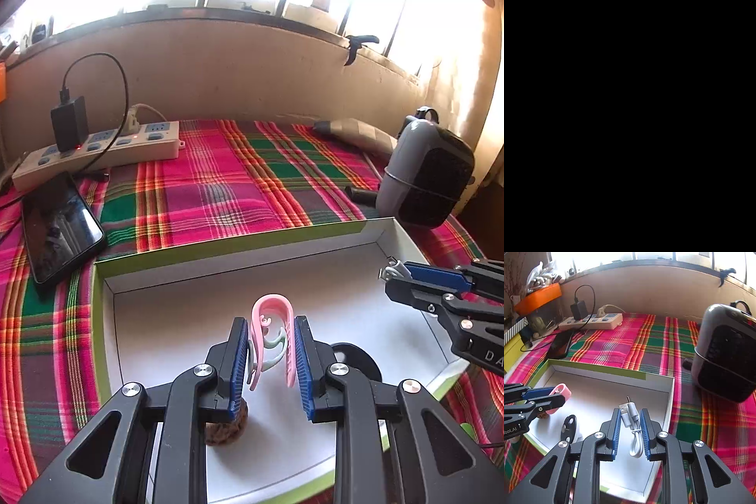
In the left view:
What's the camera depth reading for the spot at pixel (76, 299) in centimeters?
13.5 cm
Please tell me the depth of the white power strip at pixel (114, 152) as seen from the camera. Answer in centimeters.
23.4 cm
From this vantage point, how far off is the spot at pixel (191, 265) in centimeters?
15.1 cm
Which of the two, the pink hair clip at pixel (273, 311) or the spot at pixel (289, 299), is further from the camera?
The spot at pixel (289, 299)
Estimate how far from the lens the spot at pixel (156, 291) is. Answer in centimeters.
15.1 cm
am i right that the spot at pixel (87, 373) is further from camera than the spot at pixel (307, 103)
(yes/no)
No
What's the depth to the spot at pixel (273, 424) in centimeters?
10.8 cm
